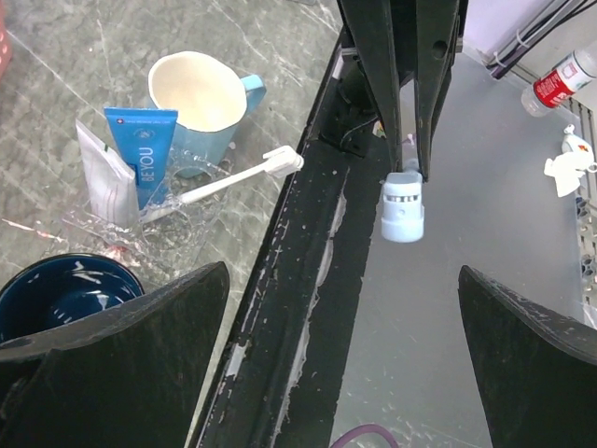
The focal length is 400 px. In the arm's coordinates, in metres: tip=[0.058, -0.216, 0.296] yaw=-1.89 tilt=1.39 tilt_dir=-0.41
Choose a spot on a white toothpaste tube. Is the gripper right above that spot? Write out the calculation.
White toothpaste tube: at (104, 178)
Going straight down, the gripper lands at: (221, 369)
Gap right in the picture ≈ -0.114 m
Gap up in the picture ≈ 0.099 m
Picture right, in the arm's axes = (cos(yaw), sin(yaw)) = (cos(-1.89), sin(-1.89)) = (-0.314, -0.949)
Picture up, in the arm's axes = (-sin(yaw), cos(yaw)) = (0.949, -0.314)
Move = gap right × picture right + gap up × picture up = -0.114 × (-0.314, -0.949) + 0.099 × (0.949, -0.314) = (0.130, 0.077) m
Target = tip + move = (0.058, -0.216) + (0.130, 0.077) = (0.188, -0.139) m
Length of the move = √(0.130² + 0.077²) = 0.151 m
Lined up (within 0.02 m)? 0.151 ≥ 0.02, so no
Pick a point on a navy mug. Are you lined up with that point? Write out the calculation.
Navy mug: at (58, 294)
Going straight down, the gripper lands at: (221, 369)
Gap right in the picture ≈ -0.137 m
Gap up in the picture ≈ 0.041 m
Picture right, in the arm's axes = (cos(yaw), sin(yaw)) = (cos(-1.89), sin(-1.89)) = (-0.314, -0.949)
Picture up, in the arm's axes = (-sin(yaw), cos(yaw)) = (0.949, -0.314)
Move = gap right × picture right + gap up × picture up = -0.137 × (-0.314, -0.949) + 0.041 × (0.949, -0.314) = (0.082, 0.117) m
Target = tip + move = (0.058, -0.216) + (0.082, 0.117) = (0.140, -0.099) m
Length of the move = √(0.082² + 0.117²) = 0.143 m
Lined up (within 0.02 m)? 0.143 ≥ 0.02, so no
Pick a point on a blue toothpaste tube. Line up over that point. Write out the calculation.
Blue toothpaste tube: at (142, 140)
Going straight down, the gripper lands at: (221, 369)
Gap right in the picture ≈ -0.100 m
Gap up in the picture ≈ 0.140 m
Picture right, in the arm's axes = (cos(yaw), sin(yaw)) = (cos(-1.89), sin(-1.89)) = (-0.314, -0.949)
Picture up, in the arm's axes = (-sin(yaw), cos(yaw)) = (0.949, -0.314)
Move = gap right × picture right + gap up × picture up = -0.100 × (-0.314, -0.949) + 0.140 × (0.949, -0.314) = (0.164, 0.051) m
Target = tip + move = (0.058, -0.216) + (0.164, 0.051) = (0.222, -0.165) m
Length of the move = √(0.164² + 0.051²) = 0.172 m
Lined up to begin with (within 0.02 m)? 0.172 ≥ 0.02, so no
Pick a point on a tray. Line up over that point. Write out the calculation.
Tray: at (76, 229)
Going straight down, the gripper lands at: (221, 369)
Gap right in the picture ≈ -0.150 m
Gap up in the picture ≈ 0.112 m
Picture right, in the arm's axes = (cos(yaw), sin(yaw)) = (cos(-1.89), sin(-1.89)) = (-0.314, -0.949)
Picture up, in the arm's axes = (-sin(yaw), cos(yaw)) = (0.949, -0.314)
Move = gap right × picture right + gap up × picture up = -0.150 × (-0.314, -0.949) + 0.112 × (0.949, -0.314) = (0.153, 0.107) m
Target = tip + move = (0.058, -0.216) + (0.153, 0.107) = (0.211, -0.109) m
Length of the move = √(0.153² + 0.107²) = 0.187 m
Lined up to begin with (within 0.02 m)? 0.187 ≥ 0.02, so no
